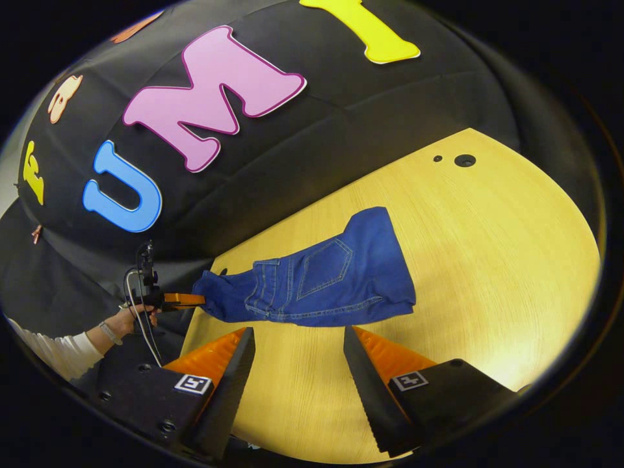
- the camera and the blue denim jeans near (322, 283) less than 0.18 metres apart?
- No
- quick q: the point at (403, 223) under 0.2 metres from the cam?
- No
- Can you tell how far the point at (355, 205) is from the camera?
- 0.517 metres
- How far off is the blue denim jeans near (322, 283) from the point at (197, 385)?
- 0.334 metres
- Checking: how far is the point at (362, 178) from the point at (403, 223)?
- 0.245 metres
